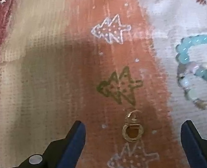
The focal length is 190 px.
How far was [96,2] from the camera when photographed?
0.718 feet

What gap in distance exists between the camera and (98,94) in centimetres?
17.1

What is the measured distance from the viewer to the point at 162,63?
17.9 centimetres

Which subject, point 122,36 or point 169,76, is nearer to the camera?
point 169,76

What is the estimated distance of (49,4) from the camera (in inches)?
8.91

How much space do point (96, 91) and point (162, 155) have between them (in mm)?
81

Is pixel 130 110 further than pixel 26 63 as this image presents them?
No

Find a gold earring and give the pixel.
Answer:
(133, 128)

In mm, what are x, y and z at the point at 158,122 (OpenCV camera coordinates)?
(48, 34, 156)

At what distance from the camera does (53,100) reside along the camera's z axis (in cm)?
17.2

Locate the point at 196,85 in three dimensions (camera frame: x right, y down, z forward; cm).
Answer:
(9.1, 0.2, 16.6)

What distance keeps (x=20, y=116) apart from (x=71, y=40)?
9.7 centimetres

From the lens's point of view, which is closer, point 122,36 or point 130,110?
point 130,110

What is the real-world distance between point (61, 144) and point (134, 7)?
0.597 feet

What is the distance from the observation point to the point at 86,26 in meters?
0.204

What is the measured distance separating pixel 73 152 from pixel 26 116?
0.092 metres

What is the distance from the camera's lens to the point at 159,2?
8.35 inches

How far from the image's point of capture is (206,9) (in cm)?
20.6
